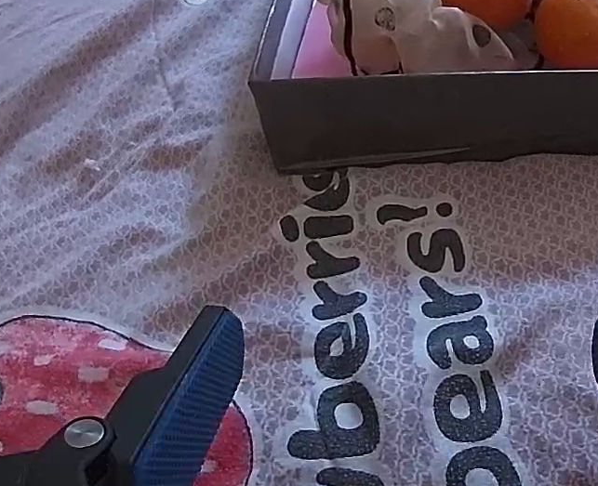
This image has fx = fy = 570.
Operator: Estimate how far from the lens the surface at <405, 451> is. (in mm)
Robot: 126
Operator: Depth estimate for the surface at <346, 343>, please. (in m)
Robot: 0.148
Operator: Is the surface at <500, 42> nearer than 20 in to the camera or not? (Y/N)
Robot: Y
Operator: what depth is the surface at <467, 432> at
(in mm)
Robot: 126
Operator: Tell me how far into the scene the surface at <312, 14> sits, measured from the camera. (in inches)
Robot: 10.0
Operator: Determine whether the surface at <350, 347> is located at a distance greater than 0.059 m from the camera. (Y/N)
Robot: Y
